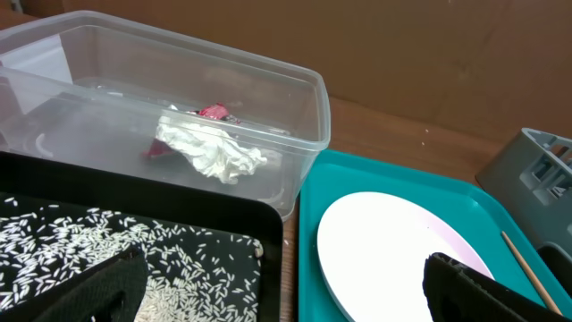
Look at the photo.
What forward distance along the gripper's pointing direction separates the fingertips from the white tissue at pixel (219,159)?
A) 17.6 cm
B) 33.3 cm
A
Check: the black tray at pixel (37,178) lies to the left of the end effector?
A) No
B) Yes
B
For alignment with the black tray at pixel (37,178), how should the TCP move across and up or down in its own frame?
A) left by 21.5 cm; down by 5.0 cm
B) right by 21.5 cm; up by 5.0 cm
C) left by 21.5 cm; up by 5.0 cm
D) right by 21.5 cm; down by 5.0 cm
A
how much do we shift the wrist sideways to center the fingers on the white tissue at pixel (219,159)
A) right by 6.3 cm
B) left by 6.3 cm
B
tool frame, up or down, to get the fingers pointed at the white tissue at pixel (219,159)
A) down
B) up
A
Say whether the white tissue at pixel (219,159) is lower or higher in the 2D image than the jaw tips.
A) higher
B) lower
A
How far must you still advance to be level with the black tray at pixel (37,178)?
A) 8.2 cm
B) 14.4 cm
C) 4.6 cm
B
